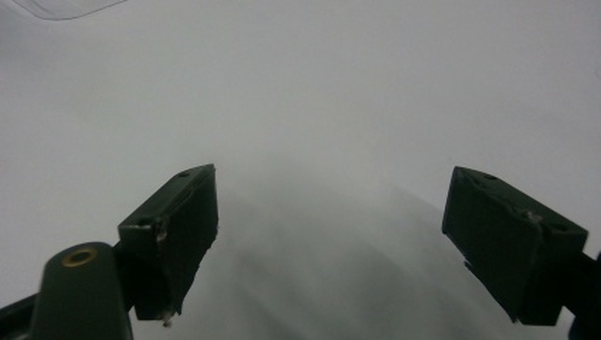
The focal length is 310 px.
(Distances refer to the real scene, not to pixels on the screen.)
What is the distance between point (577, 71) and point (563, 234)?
23.1cm

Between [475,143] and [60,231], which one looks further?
[475,143]

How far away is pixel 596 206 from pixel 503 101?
0.08 metres

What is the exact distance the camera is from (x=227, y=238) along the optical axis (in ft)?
0.45

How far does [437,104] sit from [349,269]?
0.406ft

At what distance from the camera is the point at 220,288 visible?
12.7 centimetres

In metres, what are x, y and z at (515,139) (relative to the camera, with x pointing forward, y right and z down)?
(0.179, 0.126, -0.018)

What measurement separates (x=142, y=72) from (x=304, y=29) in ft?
0.40

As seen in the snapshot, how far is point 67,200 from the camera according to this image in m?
0.14

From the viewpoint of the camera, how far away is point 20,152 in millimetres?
154

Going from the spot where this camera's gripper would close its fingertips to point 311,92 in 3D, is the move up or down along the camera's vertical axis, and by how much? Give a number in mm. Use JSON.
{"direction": "up", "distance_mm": 55}

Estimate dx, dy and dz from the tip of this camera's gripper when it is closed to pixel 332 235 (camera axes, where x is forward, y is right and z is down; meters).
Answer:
(0.029, 0.006, 0.024)

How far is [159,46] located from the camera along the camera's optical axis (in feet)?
0.70

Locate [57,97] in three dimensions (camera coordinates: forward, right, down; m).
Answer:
(0.174, -0.138, -0.041)

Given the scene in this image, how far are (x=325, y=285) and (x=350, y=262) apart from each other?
0.60 inches

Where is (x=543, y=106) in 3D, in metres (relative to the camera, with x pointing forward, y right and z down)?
(0.197, 0.157, -0.040)

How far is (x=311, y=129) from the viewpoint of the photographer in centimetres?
17.7

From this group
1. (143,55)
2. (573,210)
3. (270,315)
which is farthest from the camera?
(143,55)

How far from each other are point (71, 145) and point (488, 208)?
186 millimetres

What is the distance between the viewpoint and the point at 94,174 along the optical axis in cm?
15.0

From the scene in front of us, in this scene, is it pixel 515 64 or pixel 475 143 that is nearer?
pixel 475 143

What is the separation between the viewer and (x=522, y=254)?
7.0 cm

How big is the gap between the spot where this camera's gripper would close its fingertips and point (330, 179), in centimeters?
4.7

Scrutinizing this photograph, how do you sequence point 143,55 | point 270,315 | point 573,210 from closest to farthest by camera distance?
point 270,315 < point 573,210 < point 143,55

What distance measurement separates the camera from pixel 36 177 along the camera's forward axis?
14.7cm

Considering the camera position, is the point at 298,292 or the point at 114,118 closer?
the point at 298,292

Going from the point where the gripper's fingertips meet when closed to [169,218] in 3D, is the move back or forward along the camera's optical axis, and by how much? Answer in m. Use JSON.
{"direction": "back", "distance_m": 0.043}
